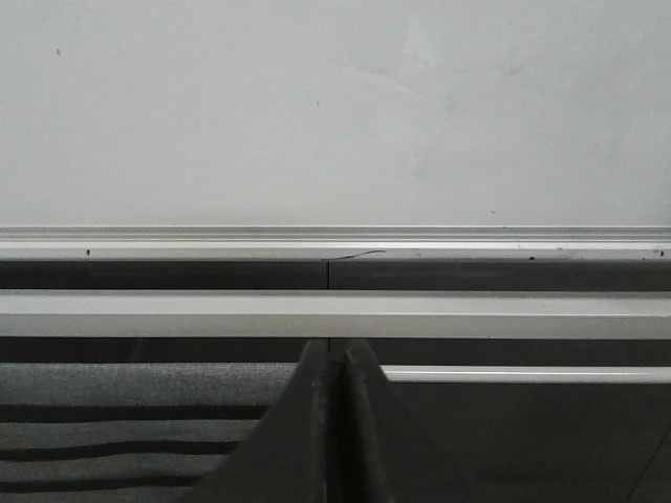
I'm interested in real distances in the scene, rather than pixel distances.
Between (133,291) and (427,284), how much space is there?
16.4 centimetres

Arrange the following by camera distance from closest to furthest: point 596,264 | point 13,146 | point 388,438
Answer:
point 388,438
point 13,146
point 596,264

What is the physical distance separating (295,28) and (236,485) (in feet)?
0.591

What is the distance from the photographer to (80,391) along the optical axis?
32.9cm

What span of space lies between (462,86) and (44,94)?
0.177 metres

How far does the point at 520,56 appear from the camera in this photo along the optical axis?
8.17 inches

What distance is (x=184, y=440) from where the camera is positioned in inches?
13.97

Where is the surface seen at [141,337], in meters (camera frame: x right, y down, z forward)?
(-0.114, 0.063, 0.304)

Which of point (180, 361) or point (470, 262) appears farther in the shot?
point (180, 361)

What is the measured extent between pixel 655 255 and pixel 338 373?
9.04 inches

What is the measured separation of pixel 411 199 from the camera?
0.247 m

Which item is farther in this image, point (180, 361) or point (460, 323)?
point (180, 361)

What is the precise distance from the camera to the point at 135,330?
294mm

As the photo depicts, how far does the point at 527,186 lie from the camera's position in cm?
24.2

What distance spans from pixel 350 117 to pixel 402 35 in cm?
3.9

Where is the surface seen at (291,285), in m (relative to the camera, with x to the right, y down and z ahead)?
(-0.025, 0.031, 0.287)

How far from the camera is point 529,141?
22.9 cm

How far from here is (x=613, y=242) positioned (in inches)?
10.18

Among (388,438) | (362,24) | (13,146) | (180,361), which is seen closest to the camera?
(388,438)

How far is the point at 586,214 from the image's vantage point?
0.823 ft

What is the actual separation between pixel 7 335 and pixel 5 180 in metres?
0.103

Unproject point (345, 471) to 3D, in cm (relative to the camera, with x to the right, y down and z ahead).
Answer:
(0.2, 4.3, 9.3)

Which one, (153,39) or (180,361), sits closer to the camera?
(153,39)
